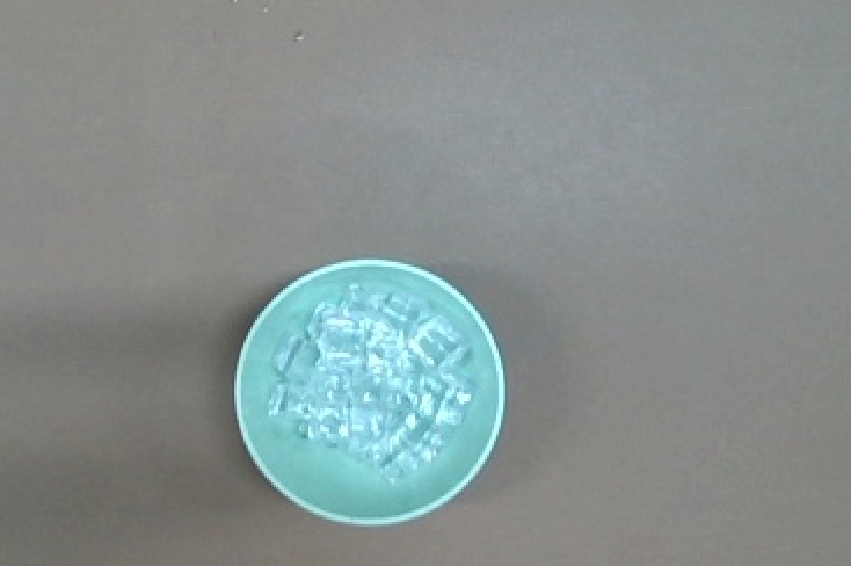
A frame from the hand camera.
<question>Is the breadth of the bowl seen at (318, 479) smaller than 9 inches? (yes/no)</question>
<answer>yes</answer>
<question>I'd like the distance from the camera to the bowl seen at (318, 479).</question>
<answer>478 millimeters</answer>
